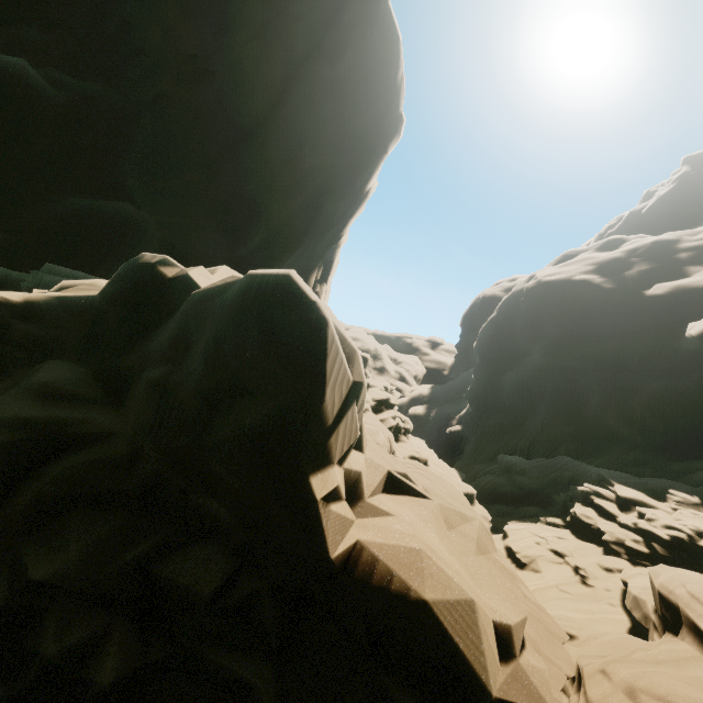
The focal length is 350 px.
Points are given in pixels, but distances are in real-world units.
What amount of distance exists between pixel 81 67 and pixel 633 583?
102ft

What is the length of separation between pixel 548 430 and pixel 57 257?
41.1 meters

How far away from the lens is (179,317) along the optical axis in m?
3.82

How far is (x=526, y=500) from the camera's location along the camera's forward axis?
2555 centimetres

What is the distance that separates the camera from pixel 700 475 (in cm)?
1970

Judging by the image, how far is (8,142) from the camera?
12719 mm

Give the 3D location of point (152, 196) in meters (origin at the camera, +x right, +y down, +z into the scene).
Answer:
(-9.78, -7.62, 17.23)

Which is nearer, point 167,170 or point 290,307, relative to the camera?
point 290,307

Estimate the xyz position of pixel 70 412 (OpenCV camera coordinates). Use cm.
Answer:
(-309, 67, 387)

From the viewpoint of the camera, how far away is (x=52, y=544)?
307 cm

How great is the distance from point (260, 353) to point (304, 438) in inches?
27.2

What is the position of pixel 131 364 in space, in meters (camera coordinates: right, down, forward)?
(-2.70, 0.16, 4.32)

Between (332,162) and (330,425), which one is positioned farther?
(332,162)

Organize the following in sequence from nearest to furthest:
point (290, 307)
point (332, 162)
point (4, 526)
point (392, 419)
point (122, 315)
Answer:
point (290, 307) → point (4, 526) → point (122, 315) → point (392, 419) → point (332, 162)

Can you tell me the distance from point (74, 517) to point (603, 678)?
1201 centimetres

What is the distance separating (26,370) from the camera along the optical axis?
533 centimetres

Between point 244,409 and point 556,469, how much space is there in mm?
31377

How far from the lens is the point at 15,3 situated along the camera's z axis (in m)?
15.6

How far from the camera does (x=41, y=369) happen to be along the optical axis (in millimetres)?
4219

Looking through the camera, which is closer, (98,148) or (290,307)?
(290,307)

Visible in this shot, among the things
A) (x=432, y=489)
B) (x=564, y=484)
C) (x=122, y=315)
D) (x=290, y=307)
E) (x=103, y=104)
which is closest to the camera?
(x=290, y=307)

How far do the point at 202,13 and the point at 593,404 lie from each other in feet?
128

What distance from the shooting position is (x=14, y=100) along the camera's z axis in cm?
1262
